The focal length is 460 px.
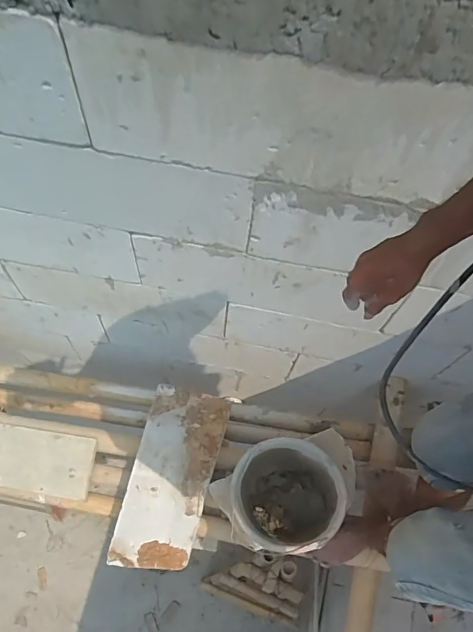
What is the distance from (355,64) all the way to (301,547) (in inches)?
32.16

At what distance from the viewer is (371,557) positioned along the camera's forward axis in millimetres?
1104

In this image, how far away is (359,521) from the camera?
3.736ft

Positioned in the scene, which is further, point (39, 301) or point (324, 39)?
point (39, 301)

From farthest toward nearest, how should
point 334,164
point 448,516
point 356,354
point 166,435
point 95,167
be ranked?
1. point 356,354
2. point 166,435
3. point 95,167
4. point 334,164
5. point 448,516

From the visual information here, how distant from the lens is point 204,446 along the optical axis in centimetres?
116.2

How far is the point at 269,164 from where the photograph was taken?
32.86 inches

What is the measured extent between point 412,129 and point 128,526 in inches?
39.08

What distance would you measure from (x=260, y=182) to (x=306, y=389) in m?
0.897

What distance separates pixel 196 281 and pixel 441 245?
690 millimetres

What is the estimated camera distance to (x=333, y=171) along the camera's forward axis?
828mm

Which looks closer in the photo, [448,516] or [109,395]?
[448,516]

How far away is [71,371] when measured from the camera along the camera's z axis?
193.0cm

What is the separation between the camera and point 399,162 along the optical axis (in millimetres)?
796

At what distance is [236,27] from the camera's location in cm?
66.6

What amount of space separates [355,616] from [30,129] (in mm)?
1338

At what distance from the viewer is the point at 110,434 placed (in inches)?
50.46

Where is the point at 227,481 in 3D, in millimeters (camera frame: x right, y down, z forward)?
(-26, 442, 1139)

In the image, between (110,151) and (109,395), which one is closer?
(110,151)

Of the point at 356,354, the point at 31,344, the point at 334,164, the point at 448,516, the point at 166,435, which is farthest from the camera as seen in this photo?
the point at 31,344

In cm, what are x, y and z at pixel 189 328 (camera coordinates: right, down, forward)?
(-14.5, 5.8, 138.8)

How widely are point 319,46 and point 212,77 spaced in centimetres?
14.3

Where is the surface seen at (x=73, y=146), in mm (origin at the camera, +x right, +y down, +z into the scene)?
(-285, -268, 866)
